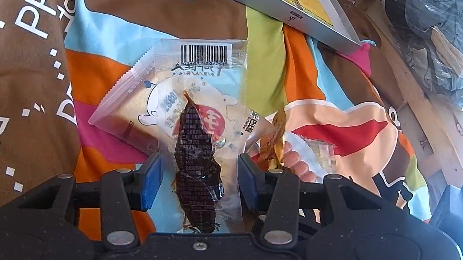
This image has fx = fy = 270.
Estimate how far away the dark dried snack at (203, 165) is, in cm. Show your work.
Real size ≈ 2.2 cm
Endpoints: (177, 167), (219, 165)
Apparent size = √((219 - 177)² + (167 - 165)²) = 42 px
Depth = focal length × real size / apparent size = 270 × 2.2 / 42 = 14.1 cm
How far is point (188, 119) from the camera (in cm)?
14.1
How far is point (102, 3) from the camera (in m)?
0.226
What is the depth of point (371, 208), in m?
0.071
